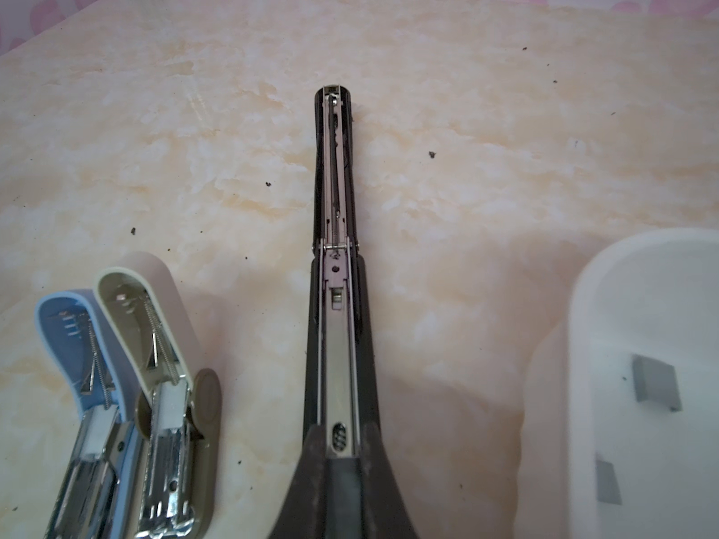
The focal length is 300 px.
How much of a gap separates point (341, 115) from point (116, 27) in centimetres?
39.9

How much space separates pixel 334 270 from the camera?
0.149m

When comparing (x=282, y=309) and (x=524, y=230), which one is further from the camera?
(x=524, y=230)

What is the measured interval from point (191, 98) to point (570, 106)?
33.4 centimetres

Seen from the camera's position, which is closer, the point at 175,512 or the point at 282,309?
the point at 175,512

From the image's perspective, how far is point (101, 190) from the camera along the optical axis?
225 mm

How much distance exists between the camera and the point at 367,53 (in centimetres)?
30.9

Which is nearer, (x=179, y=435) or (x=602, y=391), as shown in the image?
(x=179, y=435)

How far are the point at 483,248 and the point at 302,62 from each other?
25.8cm

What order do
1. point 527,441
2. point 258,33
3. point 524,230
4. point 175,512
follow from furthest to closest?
point 258,33
point 524,230
point 527,441
point 175,512

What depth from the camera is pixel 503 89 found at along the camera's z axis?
267 mm

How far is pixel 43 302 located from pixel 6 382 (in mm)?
90

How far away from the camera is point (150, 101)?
0.285m

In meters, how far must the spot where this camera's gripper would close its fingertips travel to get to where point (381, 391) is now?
0.058

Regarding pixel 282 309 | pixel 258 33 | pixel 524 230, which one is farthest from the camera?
pixel 258 33

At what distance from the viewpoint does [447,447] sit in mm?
137

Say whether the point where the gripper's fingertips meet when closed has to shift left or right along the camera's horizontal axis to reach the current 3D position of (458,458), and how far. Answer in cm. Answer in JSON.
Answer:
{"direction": "right", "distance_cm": 5.0}

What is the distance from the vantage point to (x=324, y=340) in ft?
0.427

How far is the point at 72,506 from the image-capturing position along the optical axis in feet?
0.375

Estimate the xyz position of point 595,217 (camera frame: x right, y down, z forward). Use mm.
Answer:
(145, -30, 197)

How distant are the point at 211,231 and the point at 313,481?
0.175m

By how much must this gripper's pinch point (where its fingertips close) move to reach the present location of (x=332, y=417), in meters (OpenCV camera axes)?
(-0.003, 0.001, 0.018)

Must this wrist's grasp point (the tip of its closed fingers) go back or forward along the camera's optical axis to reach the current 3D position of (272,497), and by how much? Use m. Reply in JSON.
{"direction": "forward", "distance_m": 0.033}

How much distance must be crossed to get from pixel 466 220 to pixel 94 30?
524 millimetres

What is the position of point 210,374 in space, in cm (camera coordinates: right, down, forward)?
(-7.1, 4.7, 13.8)

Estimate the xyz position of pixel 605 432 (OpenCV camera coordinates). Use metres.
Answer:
(0.104, 0.065, 0.136)

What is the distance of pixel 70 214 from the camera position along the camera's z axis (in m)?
0.214
